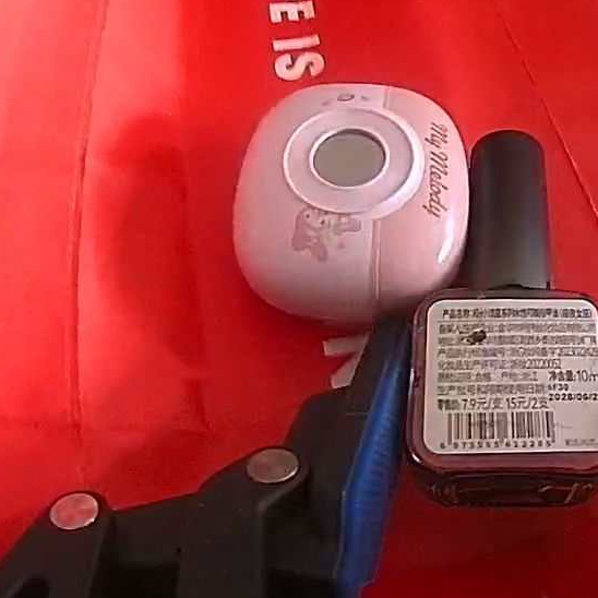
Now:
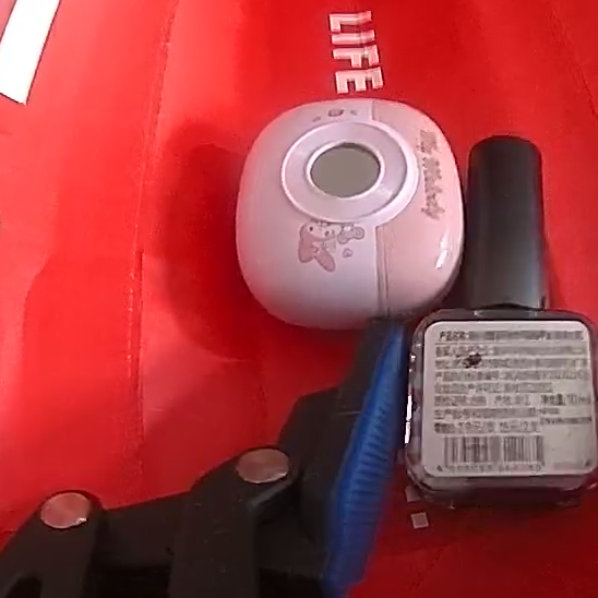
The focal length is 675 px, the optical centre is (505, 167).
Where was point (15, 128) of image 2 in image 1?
out of view
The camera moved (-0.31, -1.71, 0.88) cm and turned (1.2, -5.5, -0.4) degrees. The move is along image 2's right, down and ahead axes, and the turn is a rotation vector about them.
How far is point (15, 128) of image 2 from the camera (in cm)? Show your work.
Same point in image 1: out of view, so can't triangulate
Depth ≈ 10.9 cm
